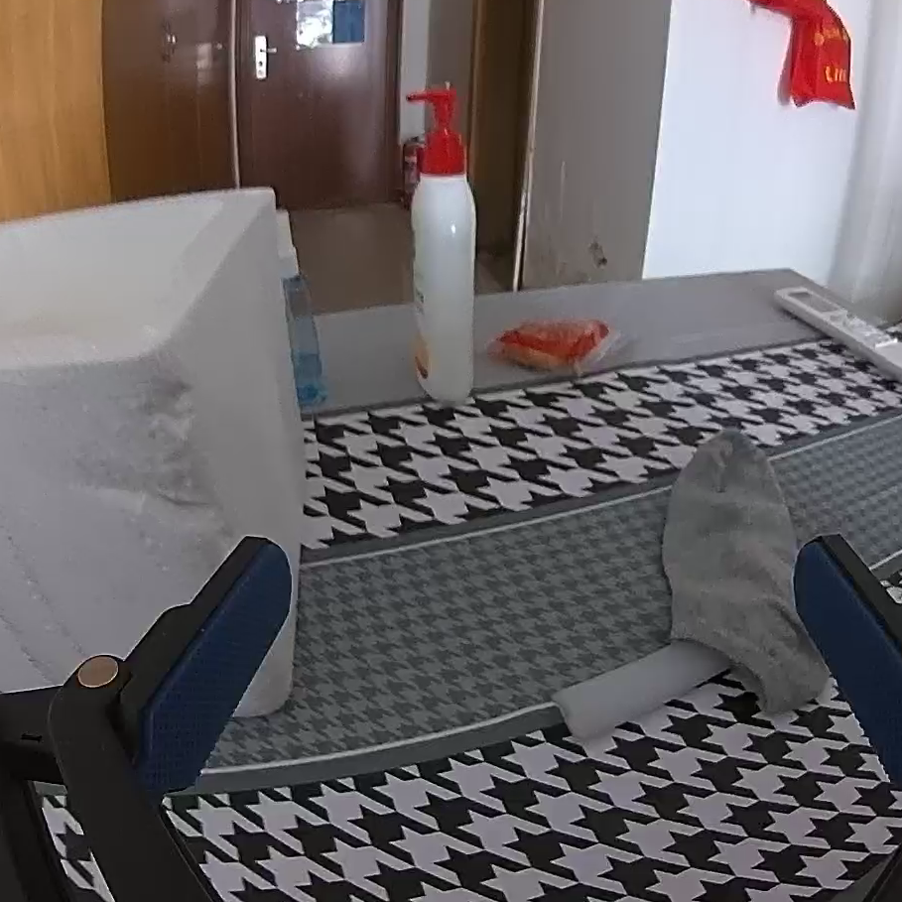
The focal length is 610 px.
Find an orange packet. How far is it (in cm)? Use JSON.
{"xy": [552, 344], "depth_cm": 44.4}
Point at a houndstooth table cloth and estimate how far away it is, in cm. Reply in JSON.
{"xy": [497, 456], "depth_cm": 35.8}
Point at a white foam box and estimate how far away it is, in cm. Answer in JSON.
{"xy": [51, 437], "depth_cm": 11.8}
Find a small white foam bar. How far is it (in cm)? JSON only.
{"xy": [636, 690], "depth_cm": 21.3}
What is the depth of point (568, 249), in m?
1.950
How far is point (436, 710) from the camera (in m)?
0.208
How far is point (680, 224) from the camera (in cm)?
151.4
